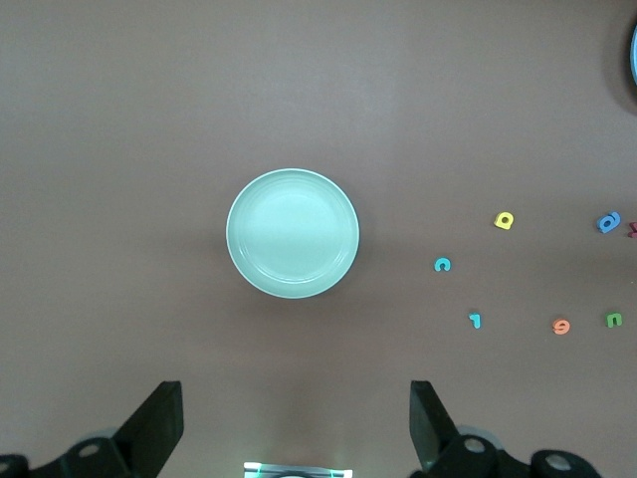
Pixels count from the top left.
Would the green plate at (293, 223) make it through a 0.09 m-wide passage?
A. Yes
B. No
B.
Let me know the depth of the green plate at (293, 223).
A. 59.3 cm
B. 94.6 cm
A.
